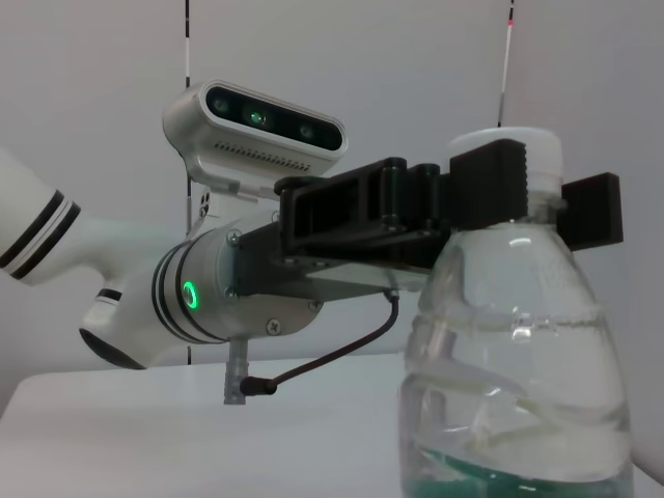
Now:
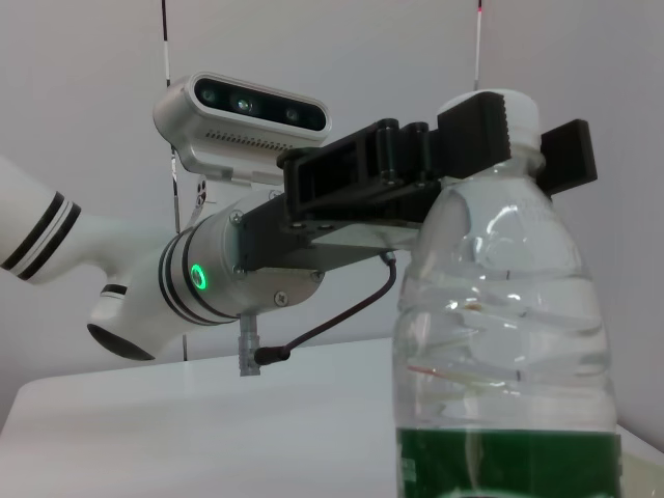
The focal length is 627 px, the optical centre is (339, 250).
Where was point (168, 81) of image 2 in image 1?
[188, 79]
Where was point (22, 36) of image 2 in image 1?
[42, 26]
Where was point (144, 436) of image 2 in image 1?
[139, 442]
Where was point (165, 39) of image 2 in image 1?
[187, 36]
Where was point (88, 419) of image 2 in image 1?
[84, 420]
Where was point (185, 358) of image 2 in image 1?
[188, 361]
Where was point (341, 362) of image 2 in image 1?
[347, 376]
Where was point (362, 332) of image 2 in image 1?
[370, 346]
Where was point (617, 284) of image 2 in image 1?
[639, 316]
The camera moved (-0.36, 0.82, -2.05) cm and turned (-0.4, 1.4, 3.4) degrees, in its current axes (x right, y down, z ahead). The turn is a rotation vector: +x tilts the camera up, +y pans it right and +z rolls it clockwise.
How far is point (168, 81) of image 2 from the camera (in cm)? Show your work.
Same point in image 1: (188, 79)
Lens distortion: small
Corrected for the turn = (188, 79) rotated by (0.4, -1.4, -3.4) degrees = (161, 83)
Parallax in x = 161 − 168 = -7 px, too small to triangulate
Estimated depth ≈ 74.7 cm
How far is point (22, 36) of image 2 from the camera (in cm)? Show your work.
Same point in image 1: (42, 26)
Lens distortion: small
Corrected for the turn = (42, 26) rotated by (0.4, -1.4, -3.4) degrees = (9, 37)
Parallax in x = 9 − 22 = -13 px
Pixels from centre = 9 − 339 = -330 px
Depth = (focal length × move right − pixels from centre × move ahead) ÷ parallax = (627 × (-0.36) − (-330) × (-2.05)) ÷ (-13) = (-225.72 − 676.5) ÷ (-13) = -902.22 ÷ (-13) = 69.4 cm
